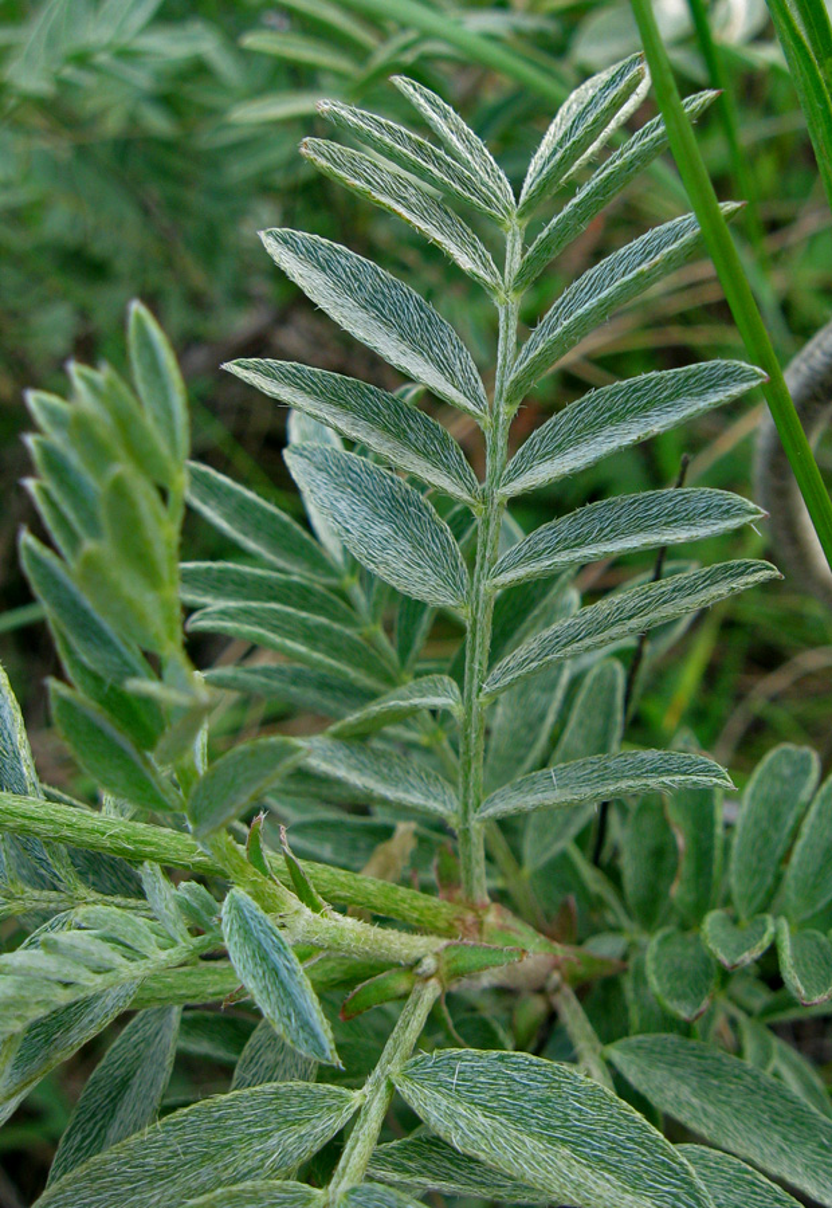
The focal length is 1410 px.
What's the span of the plant stem at (486, 601) along its longest direction?

Approx. 0.045m.

What's the span of the green leaflet at (626, 616) along its longest direction?

Approx. 0.020m.

Camera-to-green leaflet at (626, 616) range?

Approx. 0.089m.

